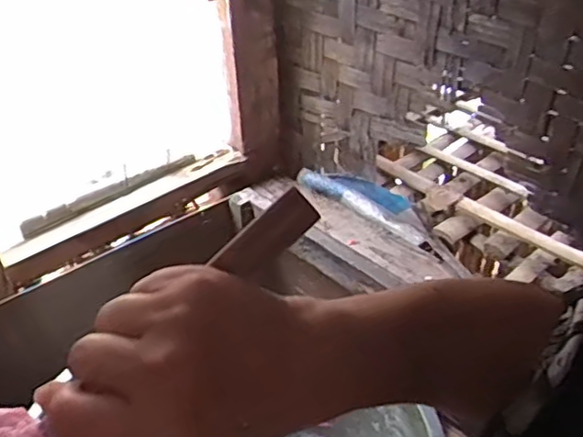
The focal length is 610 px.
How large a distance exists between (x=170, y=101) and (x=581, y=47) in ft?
2.119

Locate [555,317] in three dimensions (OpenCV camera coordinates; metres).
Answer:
(0.146, 0.055, 0.337)

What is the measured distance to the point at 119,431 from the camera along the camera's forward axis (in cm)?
23.5

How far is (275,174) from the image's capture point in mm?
1110

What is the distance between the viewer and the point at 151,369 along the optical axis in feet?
0.750

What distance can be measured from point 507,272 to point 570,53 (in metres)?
0.352

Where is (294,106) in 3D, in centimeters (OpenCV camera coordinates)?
(0.5, -18.9, 103.4)

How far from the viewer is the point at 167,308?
0.794 feet

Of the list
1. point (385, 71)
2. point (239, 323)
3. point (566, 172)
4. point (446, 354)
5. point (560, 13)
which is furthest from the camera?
point (385, 71)

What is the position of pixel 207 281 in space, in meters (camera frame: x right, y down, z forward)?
(-0.035, 0.026, 0.253)

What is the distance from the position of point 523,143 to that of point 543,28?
0.498 feet

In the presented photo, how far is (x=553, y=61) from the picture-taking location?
0.667m

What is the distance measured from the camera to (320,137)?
1.034m

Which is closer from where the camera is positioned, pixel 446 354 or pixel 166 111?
pixel 446 354

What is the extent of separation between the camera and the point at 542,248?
2.839ft

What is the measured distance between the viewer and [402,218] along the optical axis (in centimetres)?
96.8

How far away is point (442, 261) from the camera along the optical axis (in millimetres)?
889

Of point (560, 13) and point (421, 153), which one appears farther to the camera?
point (421, 153)

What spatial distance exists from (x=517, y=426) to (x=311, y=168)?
789mm

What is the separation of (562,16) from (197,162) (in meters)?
0.607

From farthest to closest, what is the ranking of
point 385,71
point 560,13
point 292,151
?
point 292,151
point 385,71
point 560,13

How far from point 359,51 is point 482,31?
0.214 meters

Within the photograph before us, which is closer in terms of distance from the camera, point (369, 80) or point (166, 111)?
point (369, 80)
